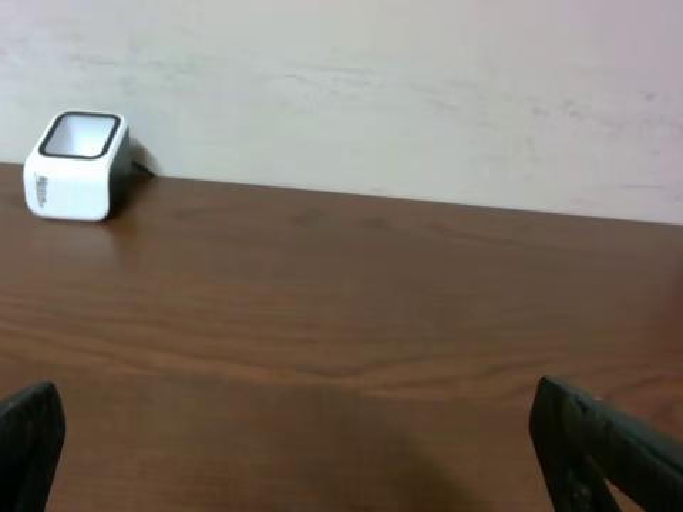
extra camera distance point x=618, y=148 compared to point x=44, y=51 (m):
0.10
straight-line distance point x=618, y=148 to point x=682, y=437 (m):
0.39
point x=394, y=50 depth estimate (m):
0.53
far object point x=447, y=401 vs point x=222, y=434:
point x=447, y=401
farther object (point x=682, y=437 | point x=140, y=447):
point x=682, y=437
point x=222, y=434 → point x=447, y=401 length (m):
0.15
